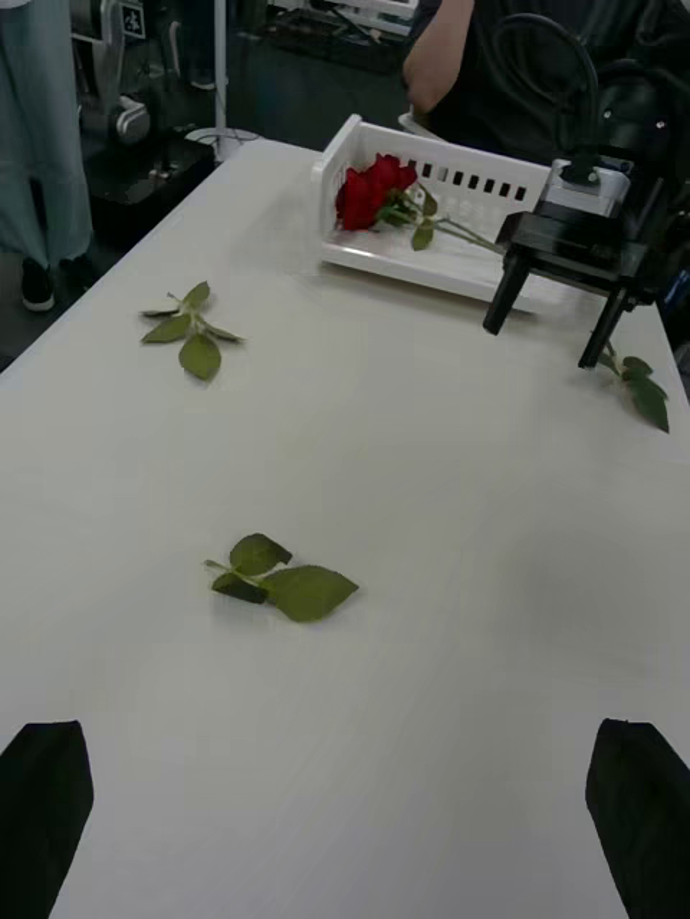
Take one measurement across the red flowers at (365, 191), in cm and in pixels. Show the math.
Actual size ≈ 13.1 cm
Edges: (337, 221), (397, 159)
Size in pixels = √((397 - 337)² + (221 - 159)²) = 86 px
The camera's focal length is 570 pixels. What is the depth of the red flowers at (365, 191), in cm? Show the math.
Depth = focal length · actual size / size in pixels = 570 · 13.1 / 86 = 86.8 cm
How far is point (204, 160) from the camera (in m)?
2.320
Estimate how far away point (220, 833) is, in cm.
32.1
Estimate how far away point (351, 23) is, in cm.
398.4
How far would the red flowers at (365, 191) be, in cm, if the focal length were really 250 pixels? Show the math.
Depth = focal length · actual size / size in pixels = 250 · 13.1 / 86 = 38.1 cm
